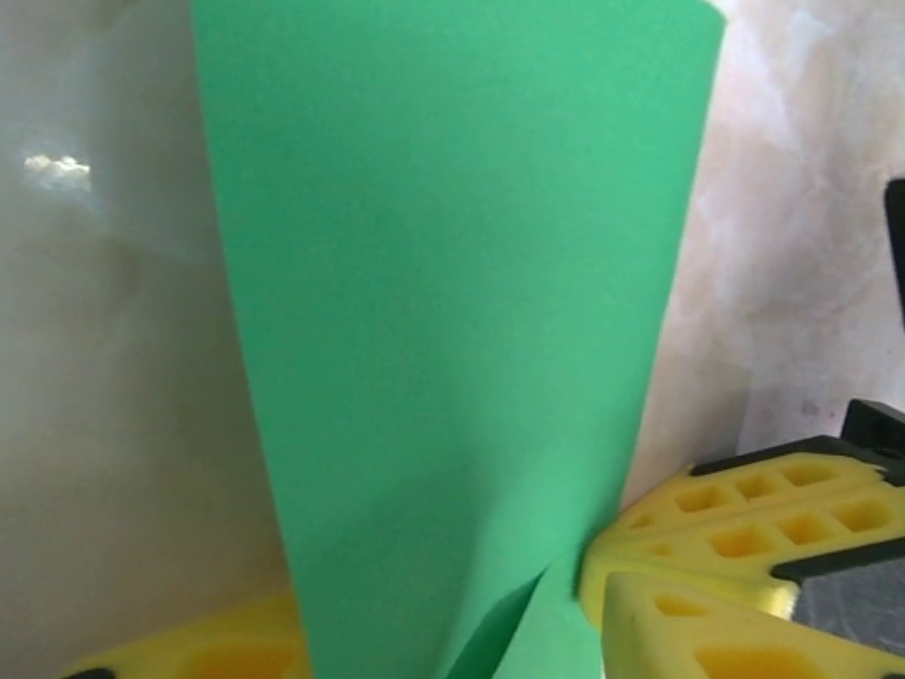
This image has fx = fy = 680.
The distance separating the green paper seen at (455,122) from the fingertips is 63 mm.
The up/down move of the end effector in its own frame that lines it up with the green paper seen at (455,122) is 61 mm up.
